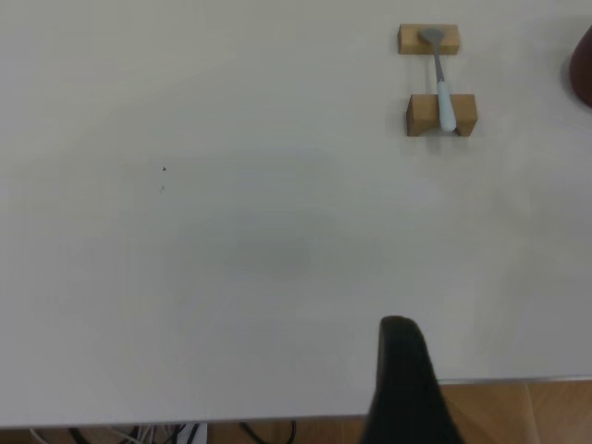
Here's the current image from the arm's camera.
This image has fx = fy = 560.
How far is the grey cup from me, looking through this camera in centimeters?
I don't see any grey cup in this image.
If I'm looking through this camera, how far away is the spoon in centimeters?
Approximately 54.5 centimeters.
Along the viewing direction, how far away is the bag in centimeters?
No bag in view, so I can't say.
